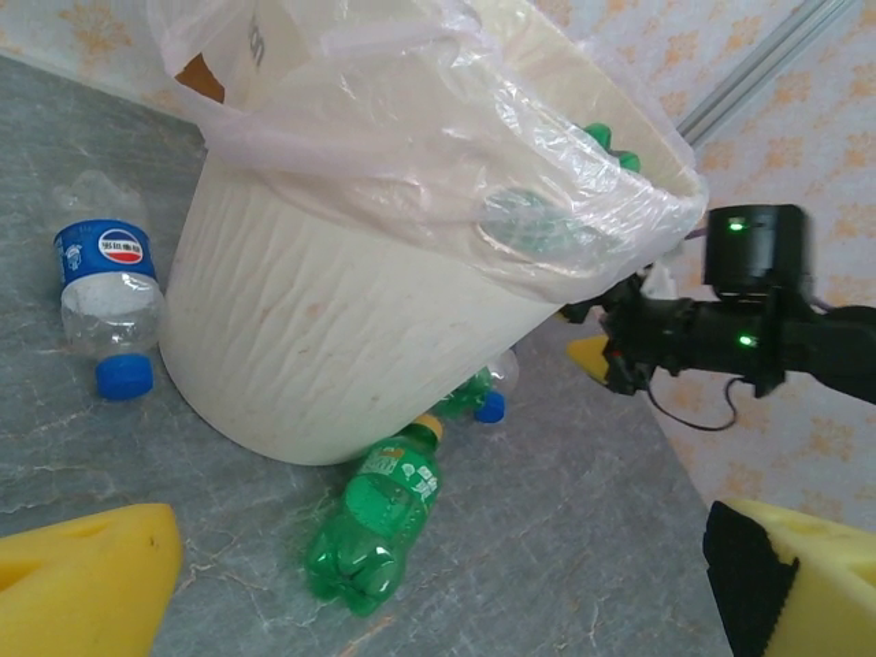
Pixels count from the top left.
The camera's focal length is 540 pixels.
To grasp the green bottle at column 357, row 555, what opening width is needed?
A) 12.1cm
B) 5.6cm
B) 5.6cm
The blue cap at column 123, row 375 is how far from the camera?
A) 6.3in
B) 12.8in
B) 12.8in
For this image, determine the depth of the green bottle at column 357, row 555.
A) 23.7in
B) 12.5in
B) 12.5in
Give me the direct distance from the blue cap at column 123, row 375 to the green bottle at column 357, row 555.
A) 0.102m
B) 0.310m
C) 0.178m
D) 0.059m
C) 0.178m
